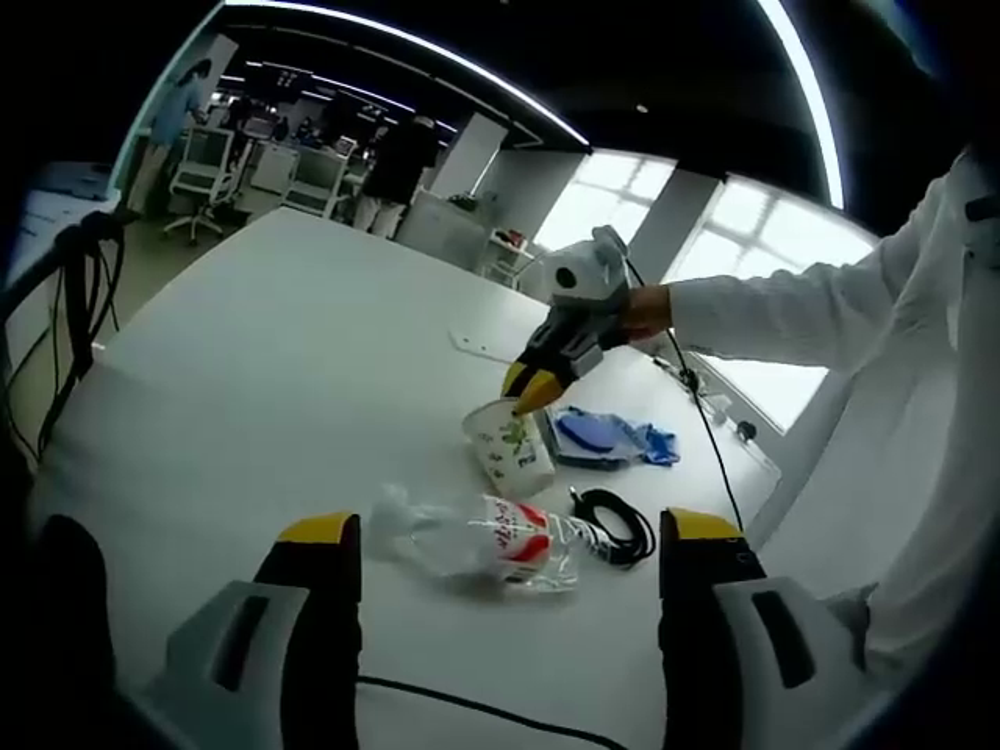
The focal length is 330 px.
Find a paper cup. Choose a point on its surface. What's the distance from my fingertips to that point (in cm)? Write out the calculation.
Where the fingertips would meet: at (503, 498), depth ~ 12.4 cm
Paper cup: at (508, 444), depth ~ 28.0 cm
Forward = object depth - fingertip depth = 28.0 - 12.4 = 15.6 cm
Right of the fingertips ~ 0.1 cm
Down from the fingertips ~ 1.2 cm
Distance = sqrt(forward**2 + right**2 + down**2) = sqrt(15.6**2 + 0.1**2 + 1.2**2) = 15.6 cm
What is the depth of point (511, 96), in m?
3.276
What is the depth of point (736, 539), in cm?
7.8
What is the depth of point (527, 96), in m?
3.103
